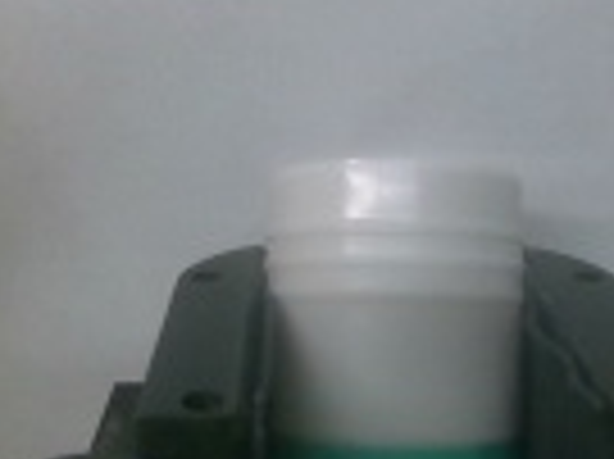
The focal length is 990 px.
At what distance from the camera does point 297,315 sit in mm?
83

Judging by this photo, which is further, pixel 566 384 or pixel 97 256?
pixel 97 256

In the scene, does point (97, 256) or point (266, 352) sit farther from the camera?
point (97, 256)

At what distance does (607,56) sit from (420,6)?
0.85 inches

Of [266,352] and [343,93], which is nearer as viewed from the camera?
[266,352]

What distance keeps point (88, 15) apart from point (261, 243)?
3.5 cm

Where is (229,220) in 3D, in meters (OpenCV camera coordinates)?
(-0.009, -0.001, 0.115)

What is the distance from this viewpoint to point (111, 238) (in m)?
0.12

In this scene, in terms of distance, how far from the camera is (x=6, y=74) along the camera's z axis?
0.399ft

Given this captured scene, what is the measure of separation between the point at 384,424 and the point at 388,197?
0.02 metres

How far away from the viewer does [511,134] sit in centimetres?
11.2

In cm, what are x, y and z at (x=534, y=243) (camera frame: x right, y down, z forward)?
(2.5, 0.2, 11.0)

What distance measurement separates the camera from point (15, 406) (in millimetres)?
117

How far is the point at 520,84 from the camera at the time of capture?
0.11m

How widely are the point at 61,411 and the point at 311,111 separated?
46mm

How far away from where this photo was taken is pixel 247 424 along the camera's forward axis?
71mm

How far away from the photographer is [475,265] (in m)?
0.08
